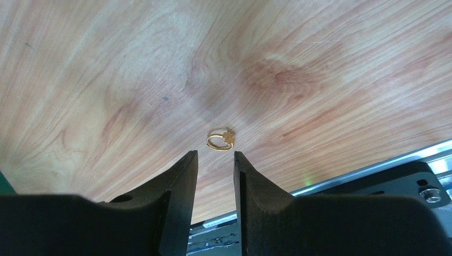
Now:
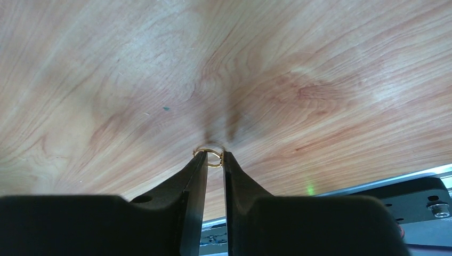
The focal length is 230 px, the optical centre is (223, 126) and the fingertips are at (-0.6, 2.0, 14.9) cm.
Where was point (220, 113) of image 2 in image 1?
[211, 101]
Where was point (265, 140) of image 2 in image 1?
[253, 126]
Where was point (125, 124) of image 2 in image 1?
[132, 115]
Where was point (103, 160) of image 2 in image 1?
[114, 153]
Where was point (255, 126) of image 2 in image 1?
[243, 112]
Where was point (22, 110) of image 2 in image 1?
[47, 105]
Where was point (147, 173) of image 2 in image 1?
[153, 165]
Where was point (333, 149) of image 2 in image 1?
[317, 134]
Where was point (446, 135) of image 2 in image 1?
[418, 115]
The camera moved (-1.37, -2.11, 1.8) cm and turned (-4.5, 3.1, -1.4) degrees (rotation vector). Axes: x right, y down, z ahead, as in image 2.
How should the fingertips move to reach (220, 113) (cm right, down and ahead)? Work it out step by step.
Same point in image 1: (211, 101)
Lens distortion: small
With the camera's turn undone = (211, 101) rotated by (4.5, -3.1, 1.4) degrees = (199, 82)
Disparity in y = 82 − 113 = -31 px
Pixels from centre = 82 − 126 = -44 px
Depth = (focal length × move down − pixels from centre × move ahead) / disparity = (230 × (-2.11) − (-44) × 1.8) / (-31) = (-485.3 − (-79.2)) / (-31) = -406.1 / (-31) = 13.1 cm
Right of the camera = (x − centre x) × depth / focal length = (220 − 223) × 13.1 / 230 = -0.2 cm
Down from the camera = (y − centre y) × depth / focal length = (113 − 126) × 13.1 / 230 = -0.7 cm
Offset = (right, down, depth) − fingertips = (-0.2, -0.7, 13.1) − (-0.6, 2.0, 14.9) = (0.4, -2.7, -1.8) cm
Between the fingers? no
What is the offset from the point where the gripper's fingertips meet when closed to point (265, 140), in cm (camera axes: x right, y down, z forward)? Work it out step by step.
Same point in image 1: (253, 126)
Lens distortion: small
With the camera's turn undone = (253, 126) rotated by (4.5, -3.1, 1.4) degrees = (241, 109)
Disparity in y = 109 − 140 = -31 px
Pixels from centre = 109 − 126 = -17 px
Depth = (focal length × move down − pixels from centre × move ahead) / disparity = (230 × (-2.11) − (-17) × 1.8) / (-31) = (-485.3 − (-30.6)) / (-31) = -454.7 / (-31) = 14.7 cm
Right of the camera = (x − centre x) × depth / focal length = (265 − 223) × 14.7 / 230 = 2.7 cm
Down from the camera = (y − centre y) × depth / focal length = (140 − 126) × 14.7 / 230 = 0.9 cm
Offset = (right, down, depth) − fingertips = (2.7, 0.9, 14.7) − (-0.6, 2.0, 14.9) = (3.3, -1.1, -0.2) cm
Between the fingers? maybe
